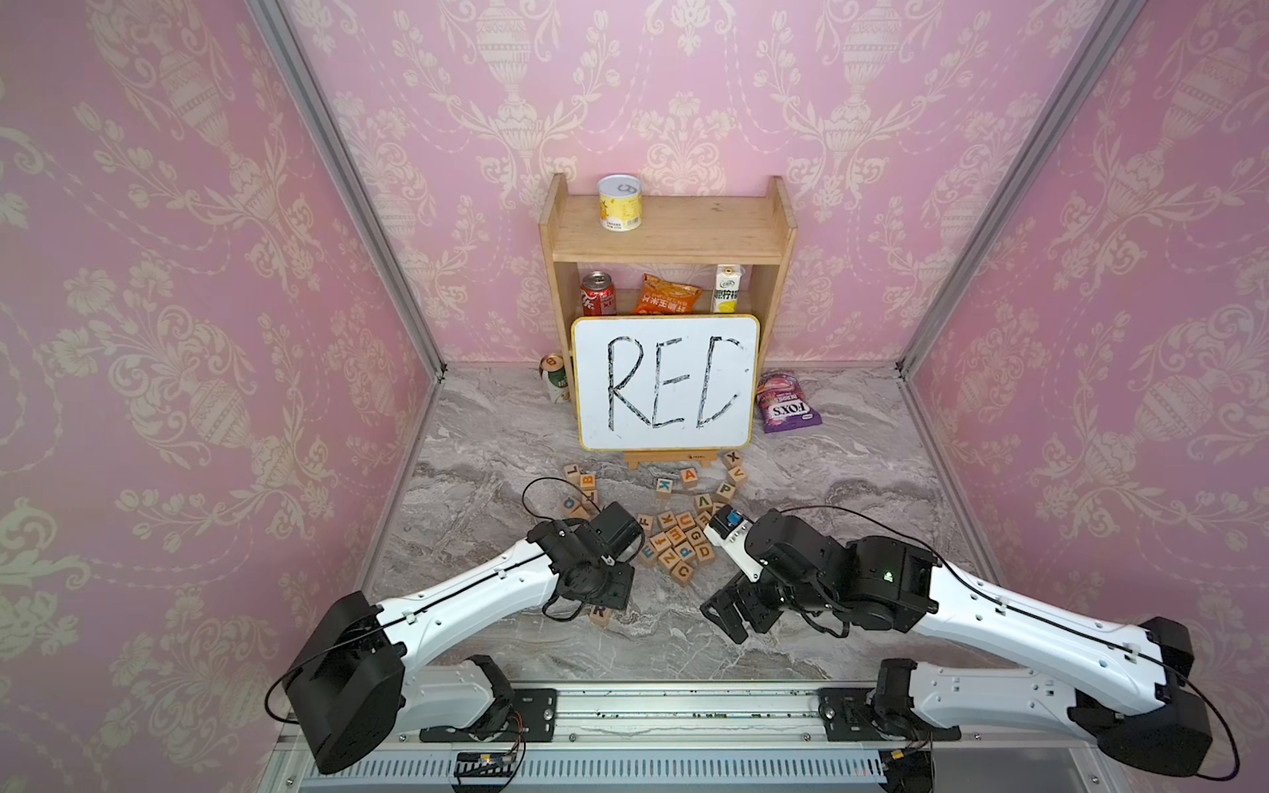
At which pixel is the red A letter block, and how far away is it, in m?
(687, 477), 0.994 m
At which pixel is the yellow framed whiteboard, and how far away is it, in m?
(690, 391), 0.955 m
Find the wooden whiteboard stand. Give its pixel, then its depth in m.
(706, 458), 1.009 m
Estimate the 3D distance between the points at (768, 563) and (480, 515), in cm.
65.0
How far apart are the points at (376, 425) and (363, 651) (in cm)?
63.1
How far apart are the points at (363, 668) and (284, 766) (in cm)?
53.3
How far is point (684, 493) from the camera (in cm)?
100.1
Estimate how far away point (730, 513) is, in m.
0.613
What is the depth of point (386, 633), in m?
0.431
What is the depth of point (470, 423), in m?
1.120
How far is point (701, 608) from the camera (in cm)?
66.1
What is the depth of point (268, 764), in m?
0.725
